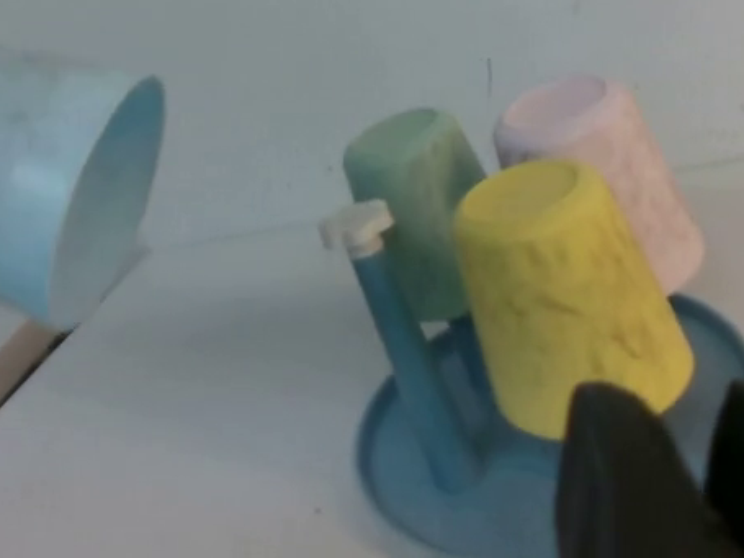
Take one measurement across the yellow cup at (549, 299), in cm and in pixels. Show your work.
Actual span ≈ 6.7 cm
Opposite edges: (473, 320), (651, 271)
Span in the image = √((651 − 473)² + (320 − 271)²) = 185 px
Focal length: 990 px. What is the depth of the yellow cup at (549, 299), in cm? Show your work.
Distance = focal length × actual span / span in the image = 990 × 6.7 / 185 = 35.9 cm
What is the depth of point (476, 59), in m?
0.641
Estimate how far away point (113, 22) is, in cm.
76.1
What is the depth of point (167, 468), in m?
0.577
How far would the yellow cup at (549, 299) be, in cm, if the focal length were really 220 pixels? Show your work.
Distance = focal length × actual span / span in the image = 220 × 6.7 / 185 = 8.0 cm
